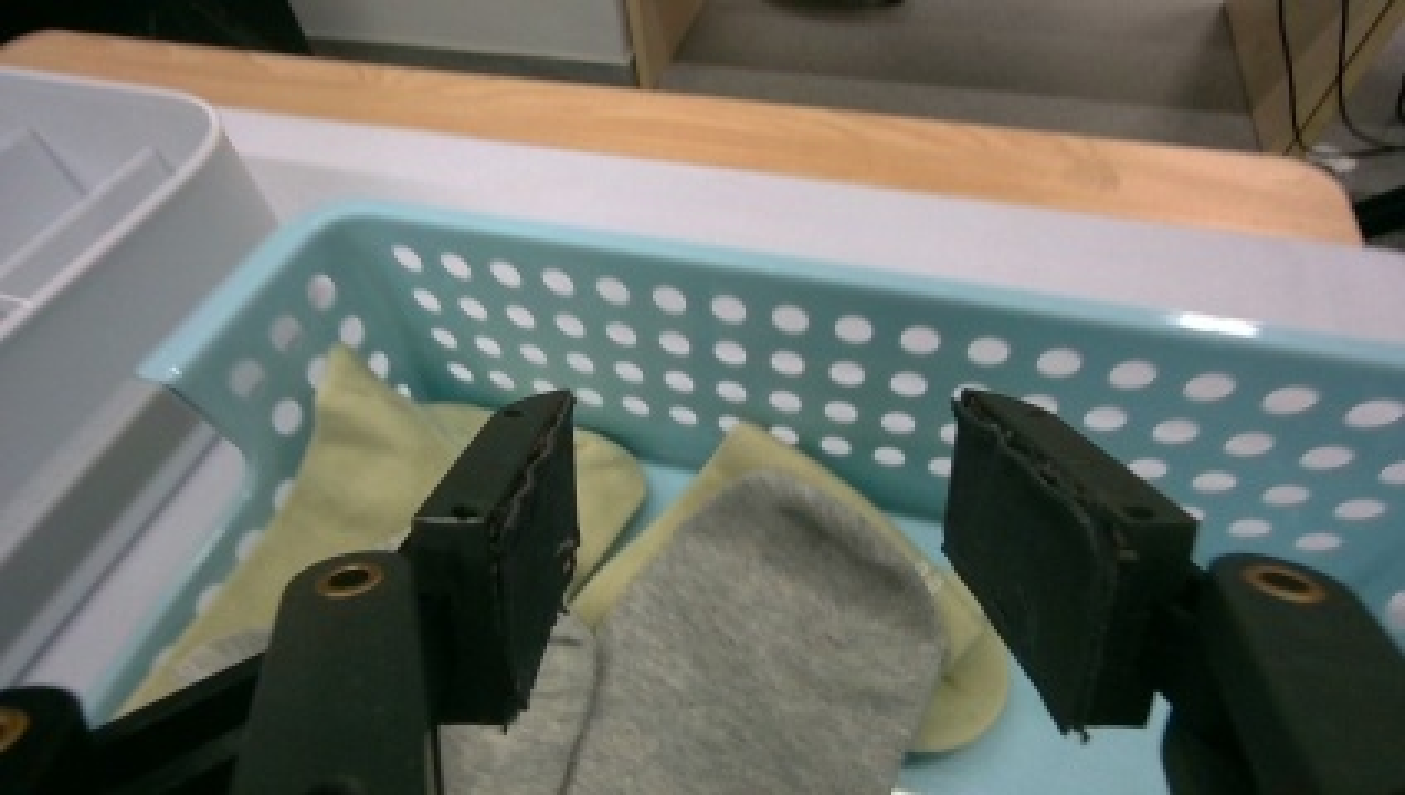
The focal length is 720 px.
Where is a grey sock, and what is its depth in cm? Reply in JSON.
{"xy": [767, 637], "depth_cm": 16.8}
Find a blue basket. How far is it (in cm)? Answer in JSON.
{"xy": [495, 309], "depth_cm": 20.0}
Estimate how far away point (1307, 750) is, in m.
0.045
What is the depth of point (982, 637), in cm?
17.7
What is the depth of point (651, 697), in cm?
15.8
